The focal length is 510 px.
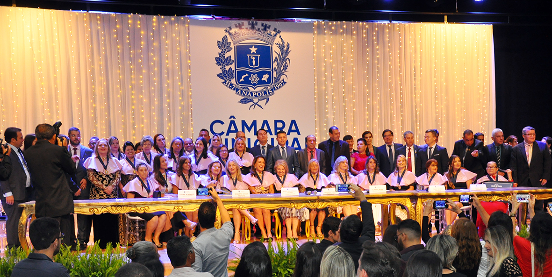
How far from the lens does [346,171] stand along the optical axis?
6.95 metres

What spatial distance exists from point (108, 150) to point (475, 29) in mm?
7801

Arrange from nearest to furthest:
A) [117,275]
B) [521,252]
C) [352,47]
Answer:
[117,275] → [521,252] → [352,47]

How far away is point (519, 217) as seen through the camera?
641cm

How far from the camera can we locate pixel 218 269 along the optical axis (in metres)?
3.33

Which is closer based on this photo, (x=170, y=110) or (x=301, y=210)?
(x=301, y=210)

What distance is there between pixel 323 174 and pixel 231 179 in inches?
51.1

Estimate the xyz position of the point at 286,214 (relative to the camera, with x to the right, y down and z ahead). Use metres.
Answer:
(0.14, 0.99, 6.64)

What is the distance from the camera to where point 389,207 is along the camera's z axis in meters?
6.83

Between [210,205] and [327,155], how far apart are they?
15.9 ft

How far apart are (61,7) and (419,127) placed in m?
7.08

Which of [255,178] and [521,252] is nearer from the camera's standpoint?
[521,252]

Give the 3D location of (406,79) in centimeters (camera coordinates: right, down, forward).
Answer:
(263, -120, 1030)

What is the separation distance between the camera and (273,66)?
9.65m

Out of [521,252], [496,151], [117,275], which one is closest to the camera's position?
[117,275]

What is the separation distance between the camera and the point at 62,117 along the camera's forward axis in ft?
28.5

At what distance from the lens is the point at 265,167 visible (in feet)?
23.9

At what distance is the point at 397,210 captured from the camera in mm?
6648

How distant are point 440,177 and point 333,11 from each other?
4.17 m

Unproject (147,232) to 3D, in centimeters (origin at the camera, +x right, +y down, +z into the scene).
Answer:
(-151, 111, 601)

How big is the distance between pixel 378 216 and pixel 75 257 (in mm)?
4539

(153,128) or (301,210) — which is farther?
(153,128)

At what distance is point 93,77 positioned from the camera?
8.89 metres
